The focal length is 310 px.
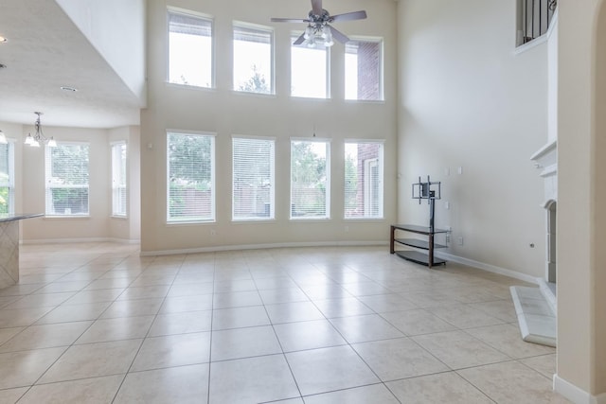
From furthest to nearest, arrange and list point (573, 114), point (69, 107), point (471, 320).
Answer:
point (69, 107), point (471, 320), point (573, 114)

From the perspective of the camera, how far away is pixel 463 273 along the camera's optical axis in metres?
4.93

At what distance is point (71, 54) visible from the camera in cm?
361

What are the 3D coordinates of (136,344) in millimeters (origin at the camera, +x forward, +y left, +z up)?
(2611, 1389, -1195)

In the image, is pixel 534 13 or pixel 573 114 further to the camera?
pixel 534 13

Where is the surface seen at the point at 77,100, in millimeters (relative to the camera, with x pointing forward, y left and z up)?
(5539, 4005, 1797)

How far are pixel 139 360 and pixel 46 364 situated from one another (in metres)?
0.66

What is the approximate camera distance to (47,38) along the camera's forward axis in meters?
3.22

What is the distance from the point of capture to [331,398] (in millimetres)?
1914

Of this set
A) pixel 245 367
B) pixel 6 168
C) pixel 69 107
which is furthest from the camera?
pixel 6 168

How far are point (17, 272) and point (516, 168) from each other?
291 inches

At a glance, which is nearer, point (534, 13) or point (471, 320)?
point (471, 320)

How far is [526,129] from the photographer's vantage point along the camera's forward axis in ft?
14.6

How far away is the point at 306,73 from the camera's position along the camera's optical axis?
7.31 metres

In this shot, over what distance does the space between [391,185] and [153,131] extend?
17.8 feet

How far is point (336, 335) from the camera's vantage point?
9.13ft

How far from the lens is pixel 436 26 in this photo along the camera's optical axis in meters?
6.23

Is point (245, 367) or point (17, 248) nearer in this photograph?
point (245, 367)

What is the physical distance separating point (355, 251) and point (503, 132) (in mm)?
3540

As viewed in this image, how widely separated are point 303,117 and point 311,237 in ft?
9.14

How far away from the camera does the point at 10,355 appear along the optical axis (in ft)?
8.05

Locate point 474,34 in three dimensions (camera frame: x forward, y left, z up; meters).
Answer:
(5.29, -2.91, 2.84)

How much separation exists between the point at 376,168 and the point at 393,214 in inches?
46.8
